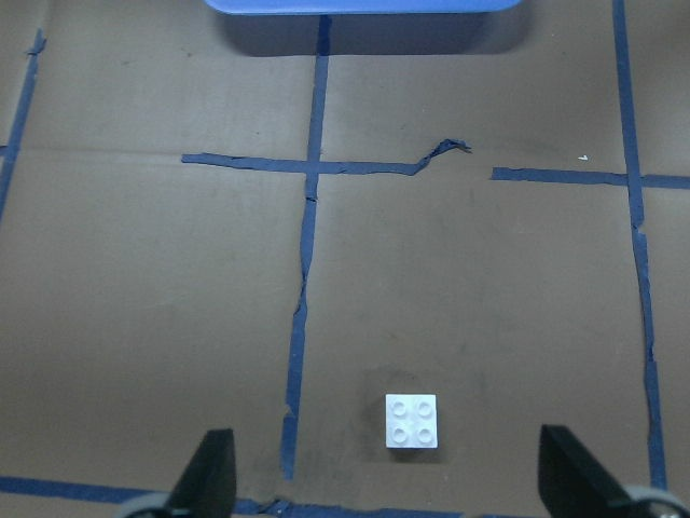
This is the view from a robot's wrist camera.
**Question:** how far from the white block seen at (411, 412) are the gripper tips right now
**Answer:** 0.162 m

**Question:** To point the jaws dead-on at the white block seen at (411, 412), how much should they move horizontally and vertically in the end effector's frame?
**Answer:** 0.028 m to the right and 0.055 m down

